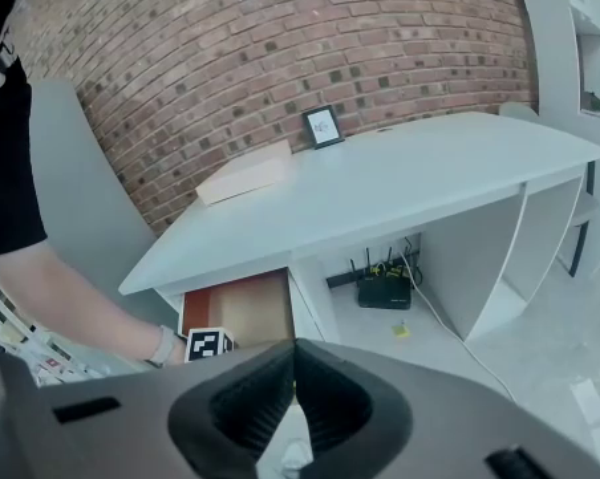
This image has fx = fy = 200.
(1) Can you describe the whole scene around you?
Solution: A white desk stands against a patterned wall, with a small framed picture and a pale box on top. One drawer is open, and a person's arm reaches in from the left beside it. Under the desk there is a black device with antennas and a white cable on the floor.
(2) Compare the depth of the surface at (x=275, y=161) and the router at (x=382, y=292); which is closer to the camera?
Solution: The surface at (x=275, y=161)
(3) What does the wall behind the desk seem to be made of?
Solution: It seems to be made of reddish brick.
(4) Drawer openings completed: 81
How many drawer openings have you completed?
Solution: You asked about completed drawer openings, and the count is 81.
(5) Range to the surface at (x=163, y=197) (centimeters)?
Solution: Roughly 78.6 centimetres
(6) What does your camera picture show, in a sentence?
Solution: It shows a white desk with an open drawer, a person's arm at the left, and part of a gripper along the bottom edge.
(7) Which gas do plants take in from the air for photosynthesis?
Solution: Carbon dioxide
